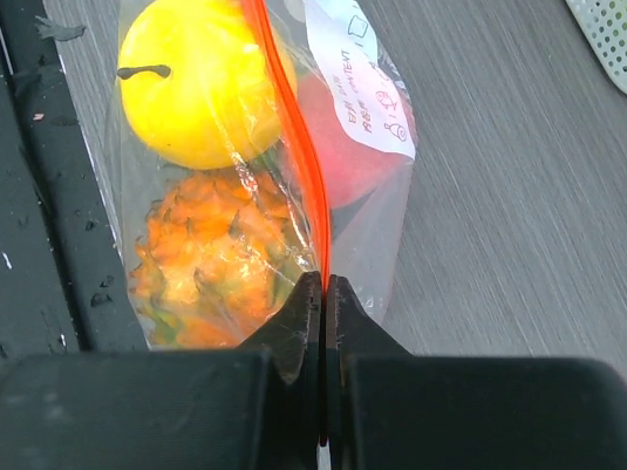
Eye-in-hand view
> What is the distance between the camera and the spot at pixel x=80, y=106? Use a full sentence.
Looking through the camera, the spot at pixel x=80, y=106 is about 36.8cm away.
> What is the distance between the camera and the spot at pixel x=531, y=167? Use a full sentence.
Looking through the camera, the spot at pixel x=531, y=167 is about 41.4cm away.
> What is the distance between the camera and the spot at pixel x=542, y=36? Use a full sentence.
Looking through the camera, the spot at pixel x=542, y=36 is about 44.6cm away.
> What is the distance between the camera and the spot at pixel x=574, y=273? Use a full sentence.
Looking through the camera, the spot at pixel x=574, y=273 is about 39.8cm away.
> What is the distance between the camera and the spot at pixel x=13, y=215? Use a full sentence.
Looking through the camera, the spot at pixel x=13, y=215 is about 34.3cm away.
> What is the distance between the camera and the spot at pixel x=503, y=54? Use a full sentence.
Looking through the camera, the spot at pixel x=503, y=54 is about 43.5cm away.
